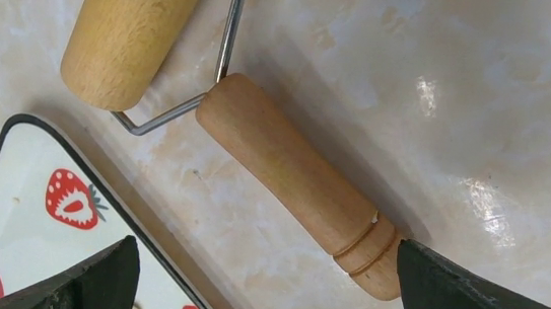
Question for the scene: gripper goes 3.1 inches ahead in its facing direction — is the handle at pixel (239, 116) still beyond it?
No
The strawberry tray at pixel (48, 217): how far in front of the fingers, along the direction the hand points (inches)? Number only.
4.6
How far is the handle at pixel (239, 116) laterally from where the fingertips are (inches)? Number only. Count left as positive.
0.5
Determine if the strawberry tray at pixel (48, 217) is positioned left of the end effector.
Yes
